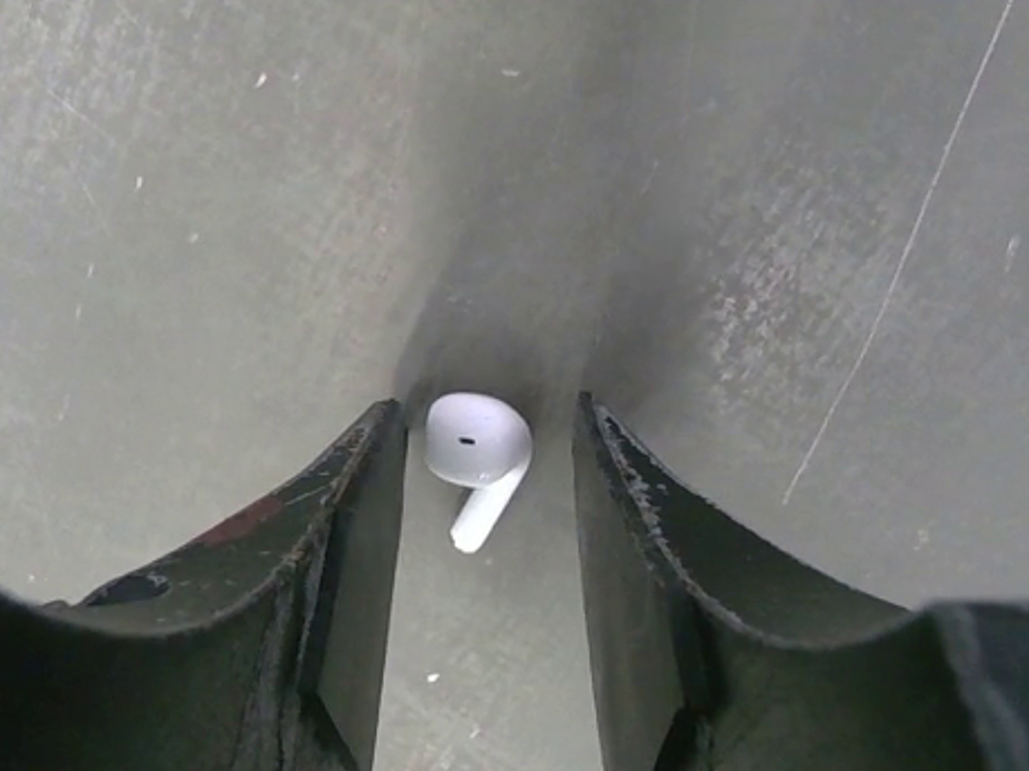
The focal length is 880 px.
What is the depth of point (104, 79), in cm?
13.8
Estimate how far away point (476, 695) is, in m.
0.17
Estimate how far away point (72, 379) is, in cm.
15.8
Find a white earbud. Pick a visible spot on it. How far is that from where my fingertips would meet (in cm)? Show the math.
Where the fingertips would meet: pixel (488, 418), depth: about 14.9 cm
White earbud: pixel (478, 438), depth: about 14.9 cm
Ahead = object depth - fingertip depth = 14.9 - 14.9 = 0.0 cm
Right of the fingertips: about -0.2 cm
Down from the fingertips: about 0.3 cm
Distance = sqrt(ahead^2 + right^2 + down^2) = sqrt(0.0^2 + (-0.2)^2 + 0.3^2) = 0.4 cm
